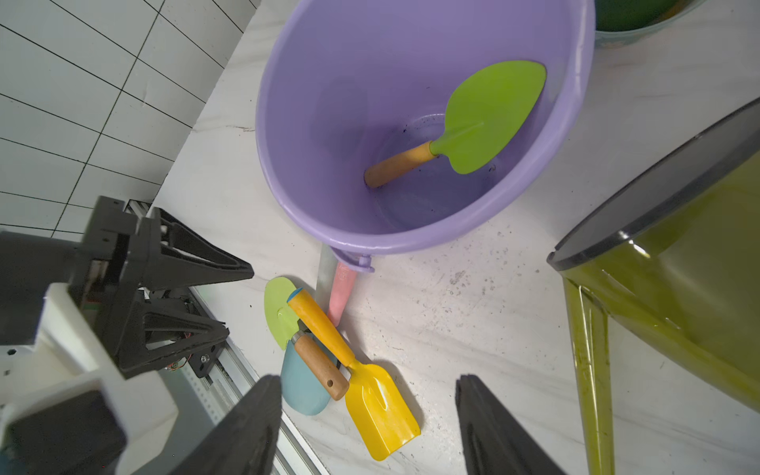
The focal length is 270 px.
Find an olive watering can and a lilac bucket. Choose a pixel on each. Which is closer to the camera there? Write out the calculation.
Olive watering can: at (678, 287), depth ≈ 16.4 cm
Lilac bucket: at (279, 172), depth ≈ 19.5 cm
Compare the depths: 16.4 < 19.5
Closer to the camera: olive watering can
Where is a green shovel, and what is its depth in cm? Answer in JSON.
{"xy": [489, 115], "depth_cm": 21.2}
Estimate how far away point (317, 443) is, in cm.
33.7
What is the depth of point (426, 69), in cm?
26.8
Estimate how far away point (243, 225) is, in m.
0.441
